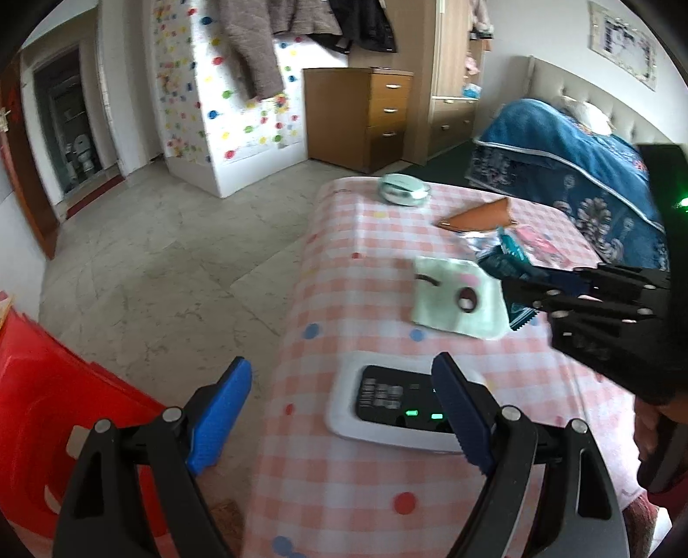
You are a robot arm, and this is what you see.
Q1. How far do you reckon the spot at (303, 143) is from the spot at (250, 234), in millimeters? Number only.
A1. 776

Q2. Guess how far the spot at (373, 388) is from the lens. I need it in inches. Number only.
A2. 5.9

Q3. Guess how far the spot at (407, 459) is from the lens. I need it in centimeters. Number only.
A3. 13.1

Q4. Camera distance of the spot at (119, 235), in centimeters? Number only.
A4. 107.3

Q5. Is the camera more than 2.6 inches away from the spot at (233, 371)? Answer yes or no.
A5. yes

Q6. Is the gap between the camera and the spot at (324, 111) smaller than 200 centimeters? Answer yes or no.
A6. yes

